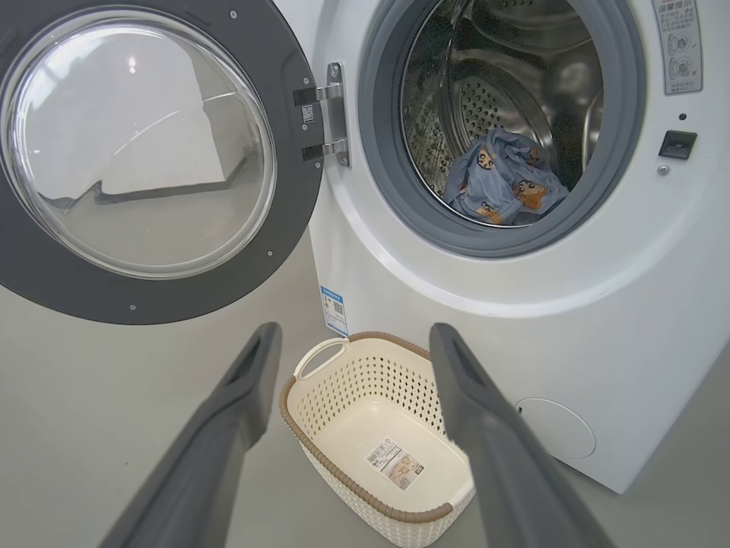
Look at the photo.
Say the depth of the spot at (709, 329).
a) 33 cm
b) 23 cm
a)
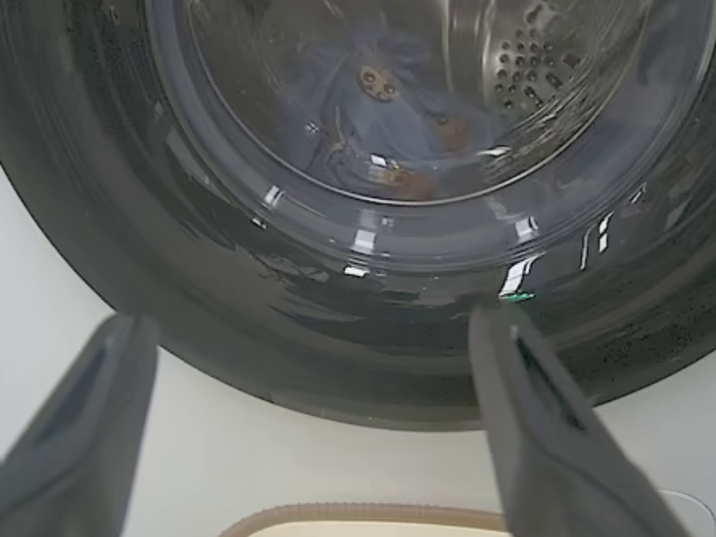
Say the depth of the spot at (644, 441).
a) 29 cm
b) 53 cm
b)
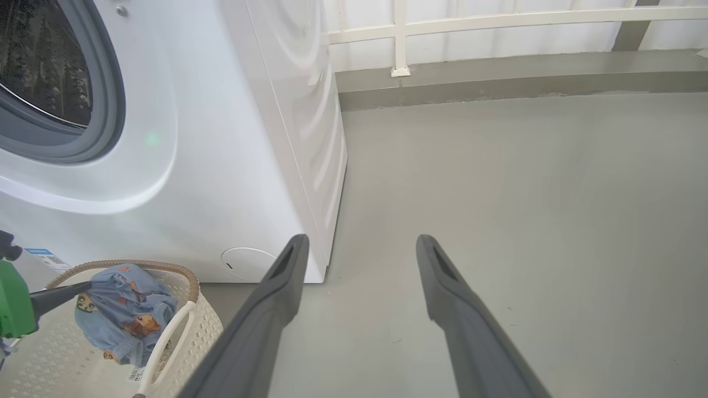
Say the depth of the washing machine at (222, 138).
a) 27 cm
b) 43 cm
a)
